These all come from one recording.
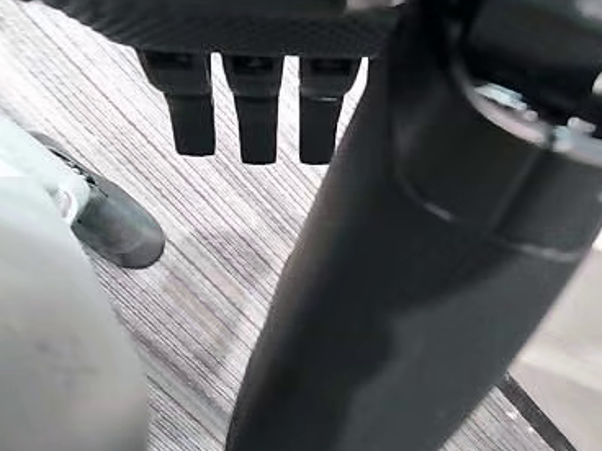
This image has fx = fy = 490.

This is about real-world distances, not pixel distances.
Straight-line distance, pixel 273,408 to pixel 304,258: 2 centimetres.
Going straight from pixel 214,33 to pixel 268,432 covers 6 centimetres.
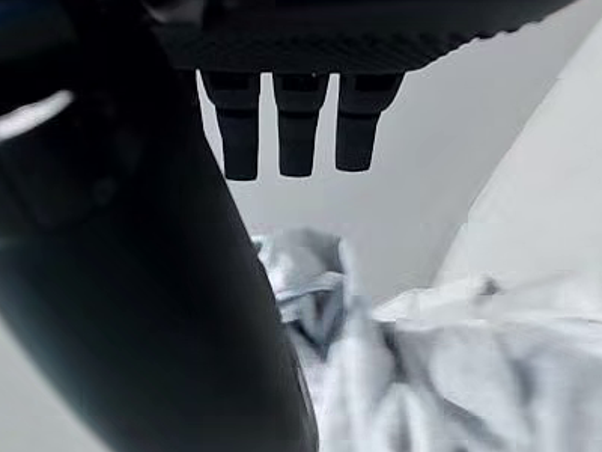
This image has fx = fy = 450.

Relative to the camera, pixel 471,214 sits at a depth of 55 centimetres.
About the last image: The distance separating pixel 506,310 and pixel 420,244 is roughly 30 centimetres.
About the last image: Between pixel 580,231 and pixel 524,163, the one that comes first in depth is pixel 580,231.
